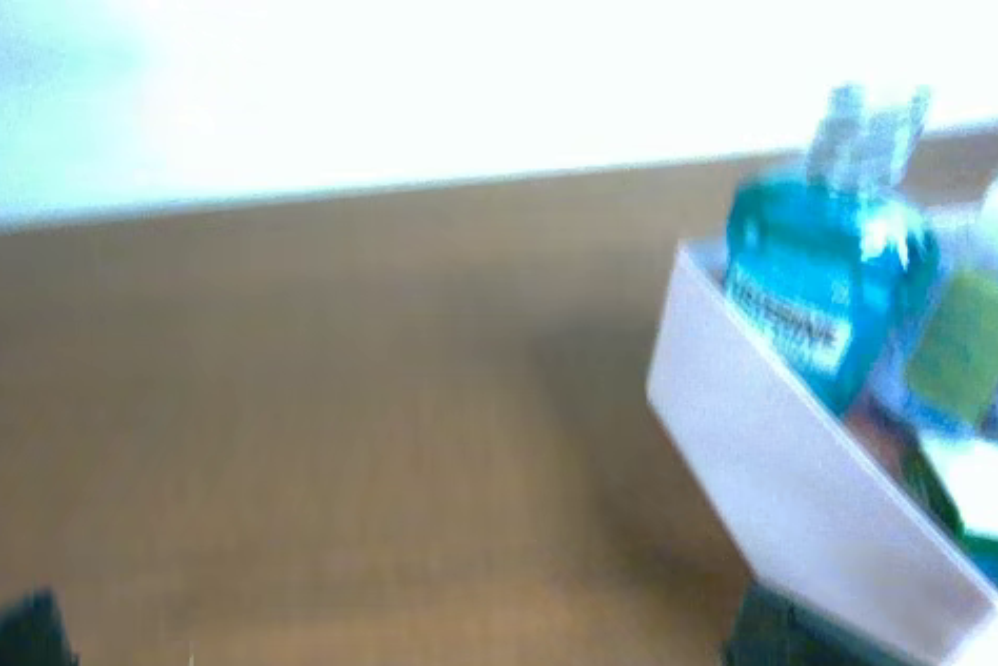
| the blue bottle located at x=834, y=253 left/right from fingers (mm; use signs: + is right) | 160 |
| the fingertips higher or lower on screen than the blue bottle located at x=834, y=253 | lower |
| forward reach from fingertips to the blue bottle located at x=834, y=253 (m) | 0.176 |
